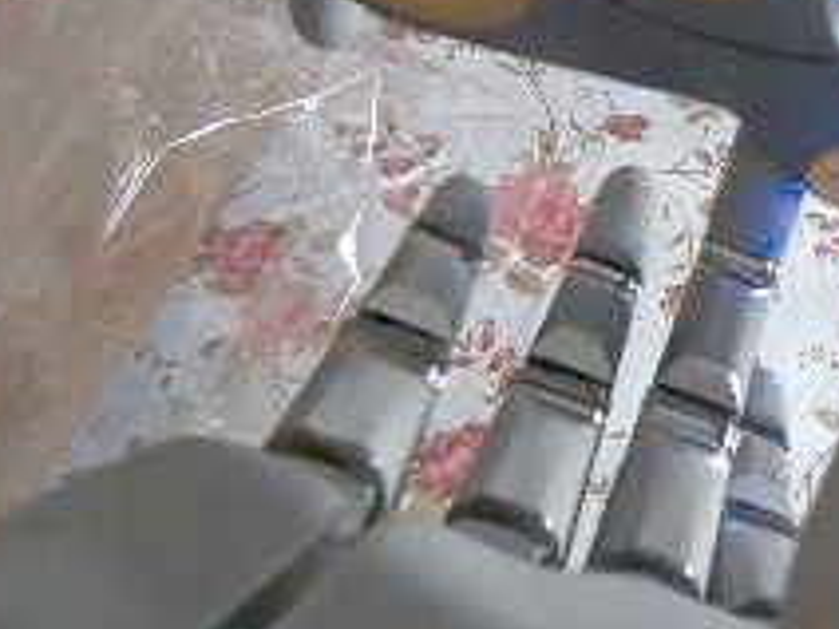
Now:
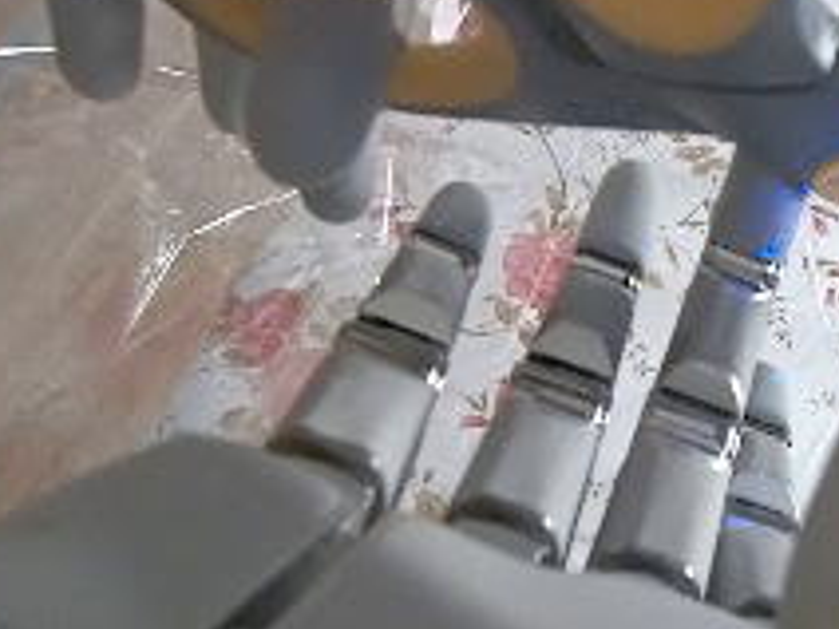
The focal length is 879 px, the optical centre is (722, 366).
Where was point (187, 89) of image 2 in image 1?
out of view
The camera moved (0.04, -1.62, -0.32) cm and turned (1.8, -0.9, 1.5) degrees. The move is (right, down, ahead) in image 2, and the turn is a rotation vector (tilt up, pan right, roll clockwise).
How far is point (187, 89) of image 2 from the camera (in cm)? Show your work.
Same point in image 1: out of view, so can't triangulate
Depth: about 45.2 cm
